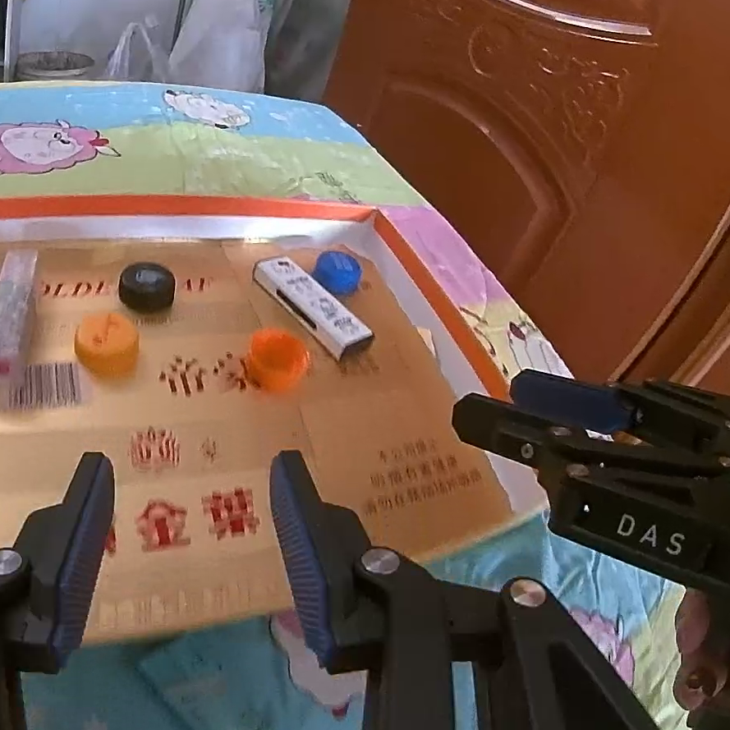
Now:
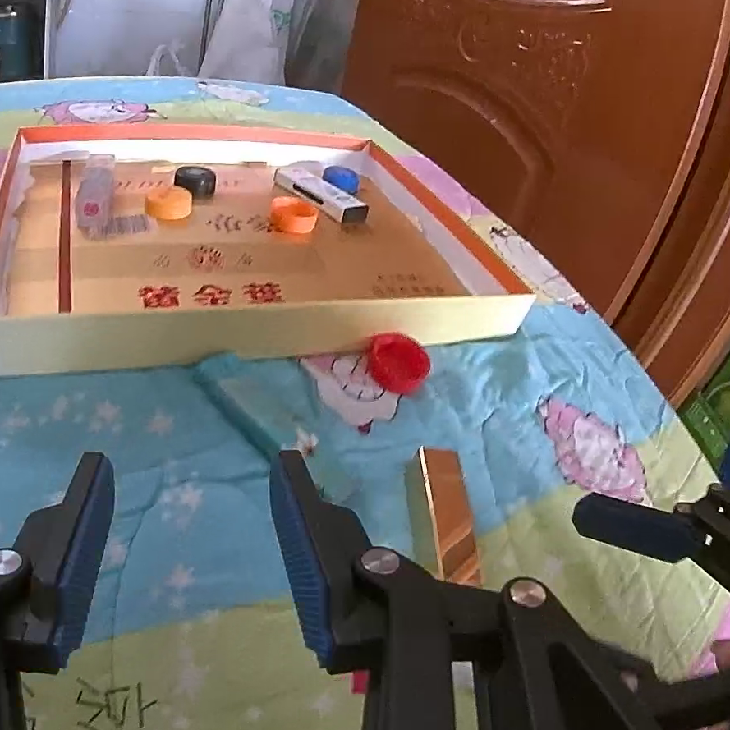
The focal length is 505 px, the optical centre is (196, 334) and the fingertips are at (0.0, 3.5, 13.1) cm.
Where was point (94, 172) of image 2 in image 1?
[7, 291]
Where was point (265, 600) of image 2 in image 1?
out of view
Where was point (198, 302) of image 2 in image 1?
[141, 536]
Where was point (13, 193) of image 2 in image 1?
out of view
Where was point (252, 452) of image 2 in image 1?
out of view
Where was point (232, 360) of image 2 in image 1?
[184, 651]
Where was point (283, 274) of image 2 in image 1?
[258, 470]
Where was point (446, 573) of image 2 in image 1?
out of view
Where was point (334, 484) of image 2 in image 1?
out of view
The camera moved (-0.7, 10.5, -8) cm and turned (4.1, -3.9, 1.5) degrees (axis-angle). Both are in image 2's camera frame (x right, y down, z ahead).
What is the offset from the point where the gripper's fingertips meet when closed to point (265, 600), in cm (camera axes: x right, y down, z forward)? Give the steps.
In image 1: out of view, so can't triangulate
Depth ≈ 14.8 cm
Right of the camera ≈ 2.3 cm
Down from the camera ≈ 8.7 cm
Offset = (right, down, depth) - fingertips = (2.3, 8.7, 14.8) - (0.0, 3.5, 13.1) = (2.3, 5.2, 1.7) cm
Between the fingers? no
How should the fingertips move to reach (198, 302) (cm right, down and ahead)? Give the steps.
In image 1: (141, 536)
Lens distortion: small
Without the rotation = (141, 536) rotated by (-4.1, 3.9, -1.5) degrees = (180, 579)
Disparity in y = 579 - 302 = 277 px
Pixels from centre = 579 - 334 = 245 px
Depth = (focal length × move down - pixels from centre × move ahead) / disparity = (505 × 10.5 - 245 × (-8)) / 277 = (5302.5 - (-1960)) / 277 = 7262.5 / 277 = 26.2 cm
Right of the camera = (x - centre x) × depth / focal length = (198 - 196) × 26.2 / 505 = 0.1 cm
Down from the camera = (y - centre y) × depth / focal length = (302 - 334) × 26.2 / 505 = -1.7 cm
Offset = (right, down, depth) - fingertips = (0.1, -1.7, 26.2) - (0.0, 3.5, 13.1) = (0.1, -5.2, 13.1) cm
Between the fingers? no
